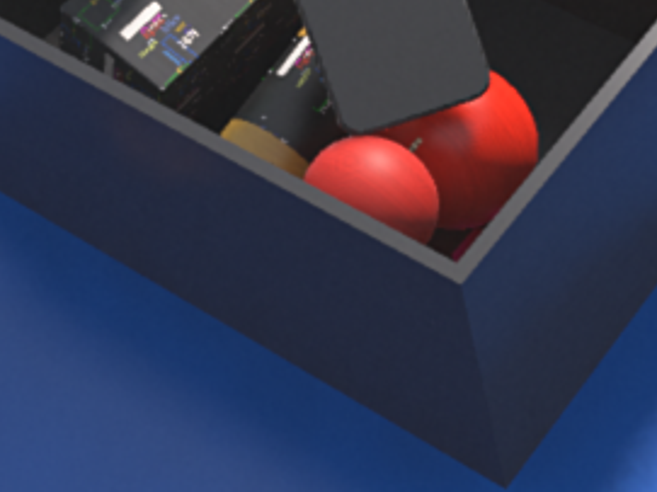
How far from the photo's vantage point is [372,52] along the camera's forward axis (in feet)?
2.180

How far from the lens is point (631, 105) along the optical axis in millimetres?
597

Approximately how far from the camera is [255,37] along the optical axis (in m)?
0.811

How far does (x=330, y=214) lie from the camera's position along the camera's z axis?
572 millimetres

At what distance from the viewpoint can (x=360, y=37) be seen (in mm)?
664

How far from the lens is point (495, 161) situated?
0.686m

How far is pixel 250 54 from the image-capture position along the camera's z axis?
0.830 meters
